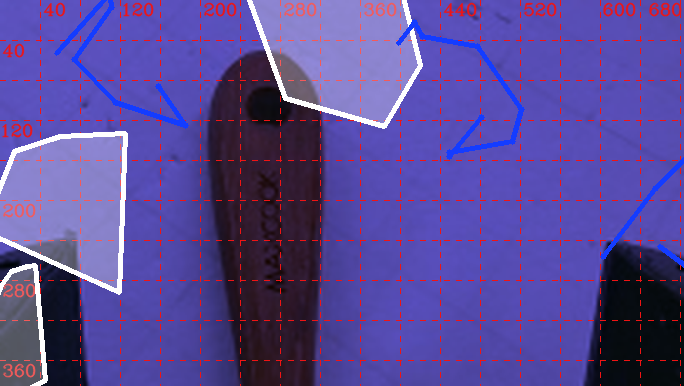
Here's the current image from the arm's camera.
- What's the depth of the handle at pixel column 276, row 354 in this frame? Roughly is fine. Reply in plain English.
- Depth: 0.13 meters.
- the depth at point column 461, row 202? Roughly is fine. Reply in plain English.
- Point column 461, row 202 sits about 0.16 meters away.
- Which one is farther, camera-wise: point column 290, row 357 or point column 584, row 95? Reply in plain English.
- That would be point column 584, row 95.
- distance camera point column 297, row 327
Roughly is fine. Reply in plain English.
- Roughly 0.13 meters.
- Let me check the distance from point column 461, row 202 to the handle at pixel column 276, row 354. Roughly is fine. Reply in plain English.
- Best guess: 0.06 meters.
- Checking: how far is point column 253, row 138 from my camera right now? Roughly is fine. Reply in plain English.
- The camera is 0.15 meters from point column 253, row 138.
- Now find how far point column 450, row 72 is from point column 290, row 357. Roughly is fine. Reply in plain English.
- The distance is about 0.08 meters.
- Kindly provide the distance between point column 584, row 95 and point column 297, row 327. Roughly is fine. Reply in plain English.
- It's about 0.09 meters.
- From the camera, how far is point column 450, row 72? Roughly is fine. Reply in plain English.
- Close to 0.18 meters.
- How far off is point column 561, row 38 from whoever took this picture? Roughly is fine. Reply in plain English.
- Roughly 0.19 meters from the viewpoint.
